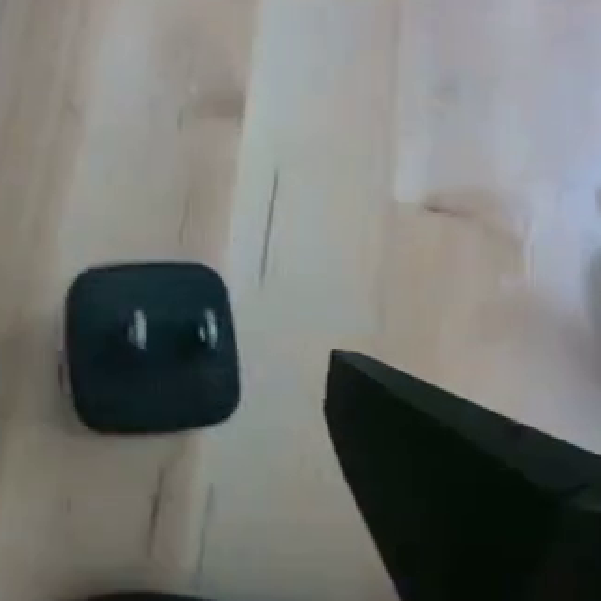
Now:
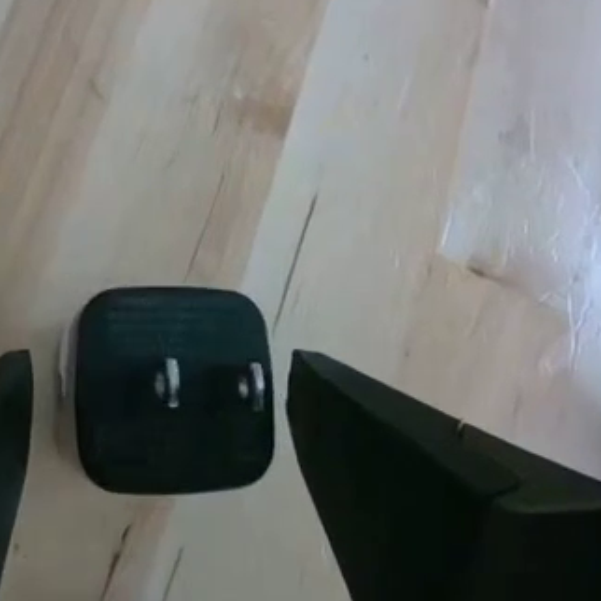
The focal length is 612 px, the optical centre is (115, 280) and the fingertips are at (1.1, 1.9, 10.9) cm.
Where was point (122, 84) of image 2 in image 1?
[92, 99]
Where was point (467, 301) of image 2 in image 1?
[427, 235]
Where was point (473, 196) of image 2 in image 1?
[417, 147]
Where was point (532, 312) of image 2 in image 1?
[487, 236]
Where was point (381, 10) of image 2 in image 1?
out of view
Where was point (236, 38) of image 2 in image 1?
[184, 43]
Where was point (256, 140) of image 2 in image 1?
[218, 127]
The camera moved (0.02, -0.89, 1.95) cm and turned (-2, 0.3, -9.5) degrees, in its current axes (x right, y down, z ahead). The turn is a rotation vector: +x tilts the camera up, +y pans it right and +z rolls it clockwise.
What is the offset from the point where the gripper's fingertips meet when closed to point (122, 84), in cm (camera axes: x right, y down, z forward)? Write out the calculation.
Same point in image 1: (92, 99)
Lens distortion: small
With the camera's turn undone = (92, 99) rotated by (2, -0.3, 9.5) degrees = (121, 74)
Shift in y = 74 - 84 = -10 px
Pixels from centre = 74 - 280 = -206 px
Depth = (focal length * move down - pixels from centre * move ahead) / shift = (612 * (-0.89) - (-206) * 1.95) / (-10) = (-544.68 - (-401.7)) / (-10) = -142.98 / (-10) = 14.3 cm
Right of the camera = (x - centre x) * depth / focal length = (122 - 115) * 14.3 / 612 = 0.2 cm
Down from the camera = (y - centre y) * depth / focal length = (84 - 280) * 14.3 / 612 = -4.6 cm
From the fingertips = (right, down, depth) - fingertips = (0.2, -4.6, 14.3) - (1.1, 1.9, 10.9) = (-0.9, -6.5, 3.4) cm
Would closing now pinch that exact spot? no
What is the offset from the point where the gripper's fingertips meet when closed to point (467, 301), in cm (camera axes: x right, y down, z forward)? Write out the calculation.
Same point in image 1: (427, 235)
Lens distortion: small
With the camera's turn undone = (427, 235) rotated by (2, -0.3, 9.5) degrees = (428, 266)
Shift in x = 428 - 467 = -39 px
Pixels from centre = 428 - 115 = 313 px
Depth = (focal length * move right - pixels from centre * move ahead) / shift = (612 * 0.02 - 313 * 1.95) / (-39) = (12.24 - 610.35) / (-39) = -598.11 / (-39) = 15.3 cm
Right of the camera = (x - centre x) * depth / focal length = (467 - 115) * 15.3 / 612 = 8.8 cm
Down from the camera = (y - centre y) * depth / focal length = (301 - 280) * 15.3 / 612 = 0.5 cm
From the fingertips = (right, down, depth) - fingertips = (8.8, 0.5, 15.3) - (1.1, 1.9, 10.9) = (7.7, -1.4, 4.4) cm
Would closing now pinch that exact spot? no
